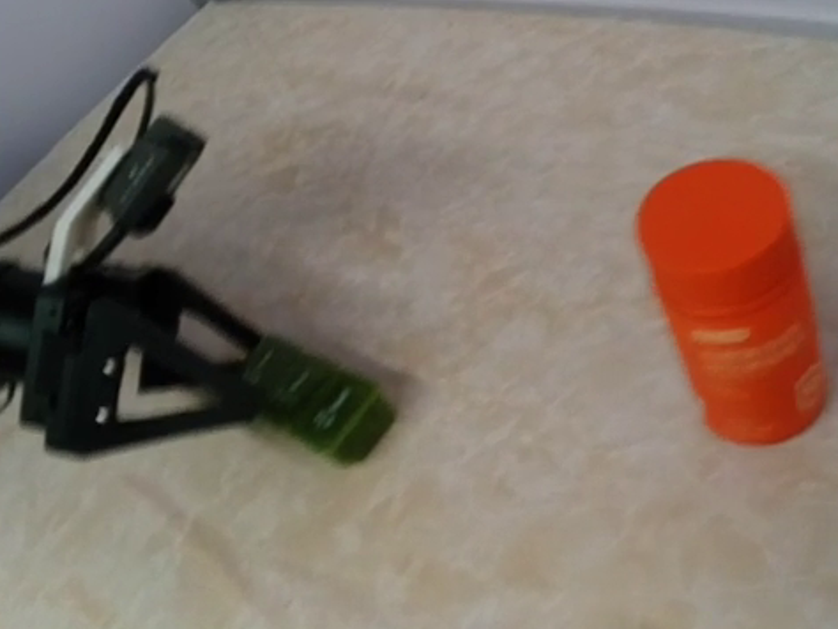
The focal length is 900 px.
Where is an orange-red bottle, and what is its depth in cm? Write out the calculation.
Position in the image: (720, 246)
Edges: (669, 319), (806, 286)
Apparent size = sqrt((806 - 669)^2 + (319 - 286)^2) = 141 px
Physical size ≈ 4.7 cm
Distance = focal length * physical size / apparent size = 900 * 4.7 / 141 = 30.0 cm
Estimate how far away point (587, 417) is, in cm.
38.0
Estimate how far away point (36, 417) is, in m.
0.35
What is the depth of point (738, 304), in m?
0.28
